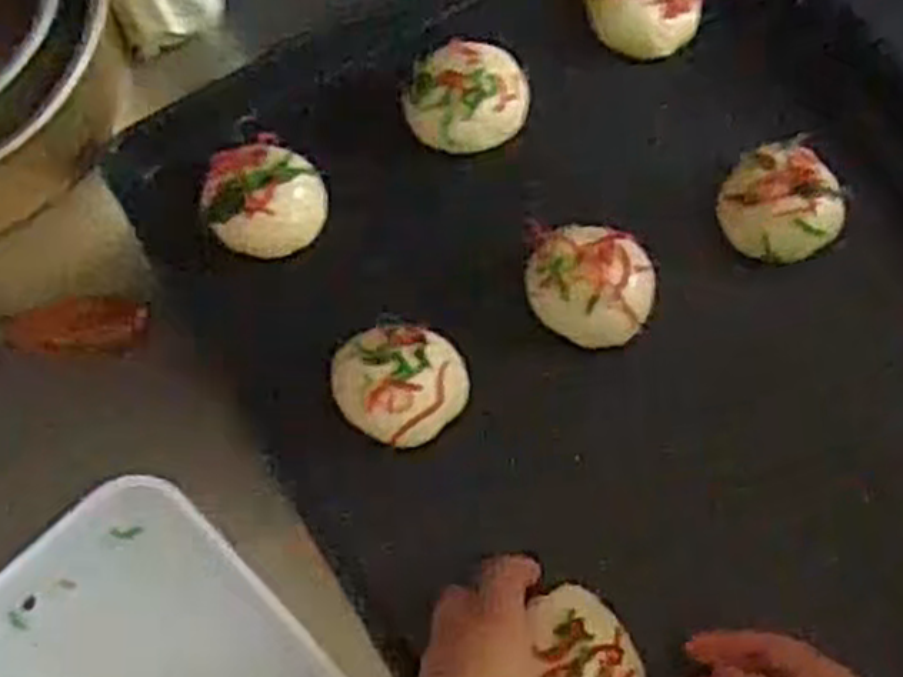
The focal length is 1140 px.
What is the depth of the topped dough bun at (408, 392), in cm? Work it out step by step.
Endpoints: (329, 384), (470, 384)
Actual size ≈ 7.5 cm
Size in the image = 470 - 329 = 141 px
Distance from the camera = focal length * actual size / size in the image = 1140 * 7.5 / 141 = 60.6 cm
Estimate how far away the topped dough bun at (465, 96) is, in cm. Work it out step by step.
Endpoints: (401, 96), (530, 96)
Actual size ≈ 7.6 cm
Size in the image = 530 - 401 = 129 px
Distance from the camera = focal length * actual size / size in the image = 1140 * 7.6 / 129 = 67.2 cm
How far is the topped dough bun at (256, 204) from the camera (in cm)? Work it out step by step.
Endpoints: (199, 196), (328, 196)
Actual size ≈ 7.3 cm
Size in the image = 328 - 199 = 129 px
Distance from the camera = focal length * actual size / size in the image = 1140 * 7.3 / 129 = 64.5 cm
